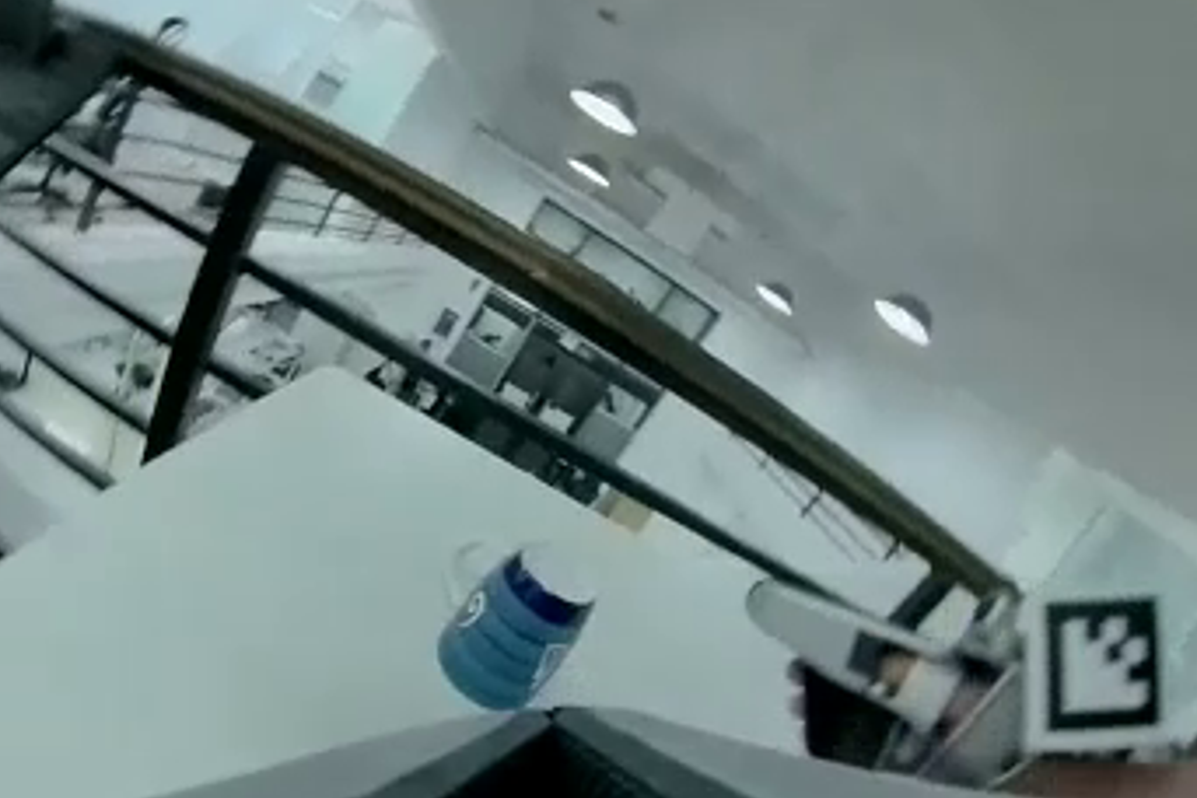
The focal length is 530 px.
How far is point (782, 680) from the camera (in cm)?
60.2
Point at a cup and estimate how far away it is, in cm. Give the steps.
Location: (512, 621)
Edge pixels: (453, 617), (574, 636)
Span in the image = √((574 - 453)² + (636 - 617)²) = 122 px
Real span ≈ 7.5 cm
Distance from the camera = focal length · real span / span in the image = 530 · 7.5 / 122 = 32.6 cm
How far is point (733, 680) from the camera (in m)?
0.534
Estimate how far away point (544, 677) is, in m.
0.315
